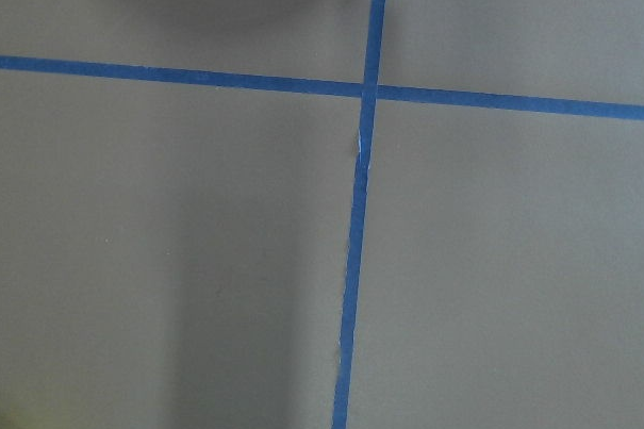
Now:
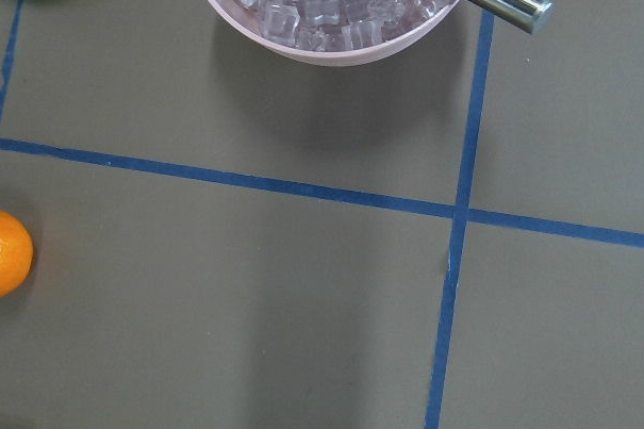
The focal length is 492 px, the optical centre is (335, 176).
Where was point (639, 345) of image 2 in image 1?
[556, 213]
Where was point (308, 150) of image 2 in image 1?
[200, 34]
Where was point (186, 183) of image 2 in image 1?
[68, 80]
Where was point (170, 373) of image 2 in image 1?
[70, 285]
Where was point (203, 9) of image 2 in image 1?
out of view
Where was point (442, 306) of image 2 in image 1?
[354, 190]
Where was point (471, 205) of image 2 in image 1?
[379, 82]
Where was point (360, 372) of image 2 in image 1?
[272, 265]
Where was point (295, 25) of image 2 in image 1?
out of view
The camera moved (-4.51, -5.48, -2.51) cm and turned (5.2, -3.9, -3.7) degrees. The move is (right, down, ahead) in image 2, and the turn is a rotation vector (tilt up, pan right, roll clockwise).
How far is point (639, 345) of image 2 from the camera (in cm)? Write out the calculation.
Same point in image 1: (556, 213)
Lens distortion: small
Corrected for the turn = (556, 213) rotated by (-5.2, 3.9, 3.7) degrees = (596, 276)
Shift in y = 276 - 345 = -69 px
Pixels from centre = 276 - 176 = 100 px
Depth = (focal length * move down - pixels from centre * move ahead) / shift = (492 * (-5.48) - 100 * (-2.51)) / (-69) = (-2696.16 - (-251)) / (-69) = -2445.16 / (-69) = 35.4 cm
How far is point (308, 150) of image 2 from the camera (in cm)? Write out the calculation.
Same point in image 1: (200, 34)
Lens distortion: small
Corrected for the turn = (200, 34) rotated by (-5.2, 3.9, 3.7) degrees = (246, 76)
Shift in y = 76 - 150 = -74 px
Pixels from centre = 76 - 176 = -100 px
Depth = (focal length * move down - pixels from centre * move ahead) / shift = (492 * (-5.48) - (-100) * (-2.51)) / (-74) = (-2696.16 - 251) / (-74) = -2947.16 / (-74) = 39.8 cm
